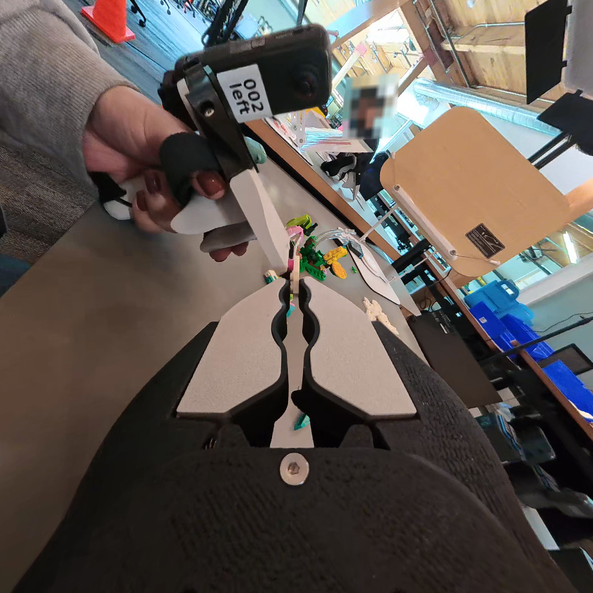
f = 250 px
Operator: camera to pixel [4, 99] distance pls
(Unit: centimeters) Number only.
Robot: 15.0
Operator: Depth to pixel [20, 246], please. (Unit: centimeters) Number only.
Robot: 77.0
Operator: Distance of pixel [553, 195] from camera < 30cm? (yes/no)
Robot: no
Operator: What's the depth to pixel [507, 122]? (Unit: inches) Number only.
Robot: 152.7
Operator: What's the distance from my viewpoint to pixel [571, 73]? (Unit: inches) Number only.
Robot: 24.6
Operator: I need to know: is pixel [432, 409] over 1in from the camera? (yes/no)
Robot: yes
